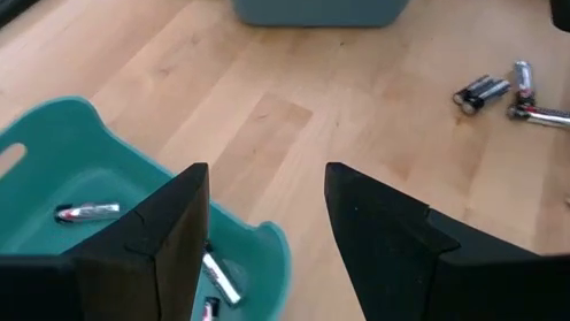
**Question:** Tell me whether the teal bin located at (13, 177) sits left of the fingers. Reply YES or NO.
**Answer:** YES

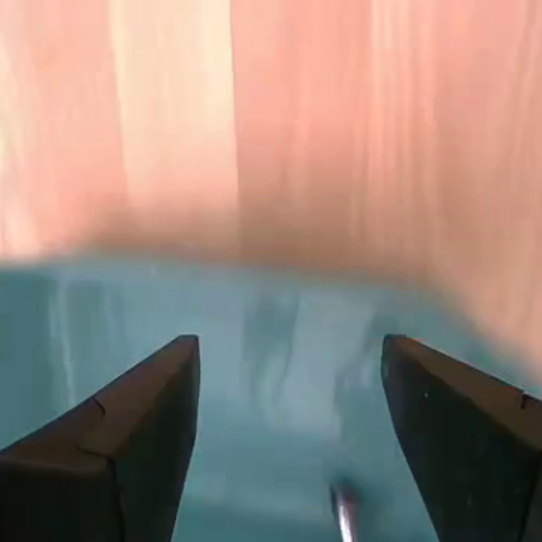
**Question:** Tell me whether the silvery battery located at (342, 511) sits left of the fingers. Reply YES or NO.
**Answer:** NO

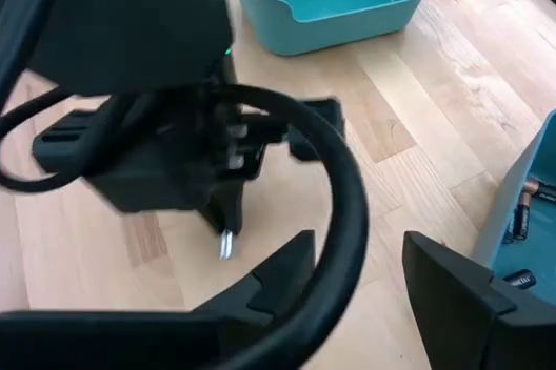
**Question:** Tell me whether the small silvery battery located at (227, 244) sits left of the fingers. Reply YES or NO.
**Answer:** YES

